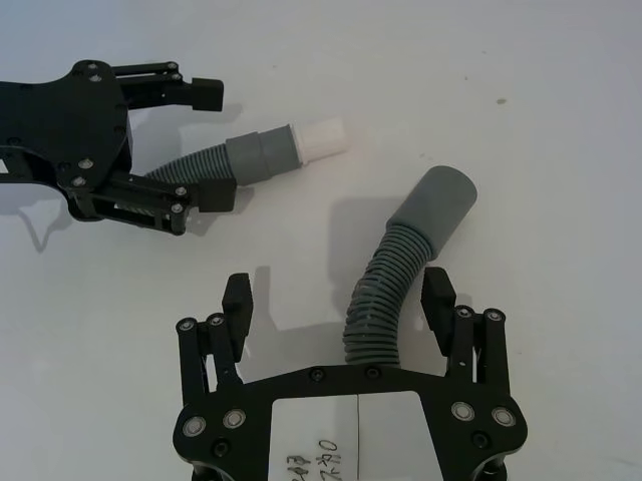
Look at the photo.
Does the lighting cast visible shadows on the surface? Yes
The spot at pixel (564, 108) and the wider grey socket at (437, 202): which of them is farther from the lens? spot at pixel (564, 108)
Estimate depth: the spot at pixel (288, 350). Report lengths in millimeters. 173
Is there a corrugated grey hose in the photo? Yes, a corrugated grey hose is visible.
Depth of the spot at pixel (504, 55) from the viewer? Report lengths in millimeters. 226
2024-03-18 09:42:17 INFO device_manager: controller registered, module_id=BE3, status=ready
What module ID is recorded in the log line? The recorded module ID is BE3.
For this image, determine the depth of the spot at pixel (36, 320). Report lengths in millimeters. 204
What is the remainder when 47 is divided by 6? The remainder is 5.
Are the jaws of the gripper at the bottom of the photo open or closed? The jaws of that gripper are open.
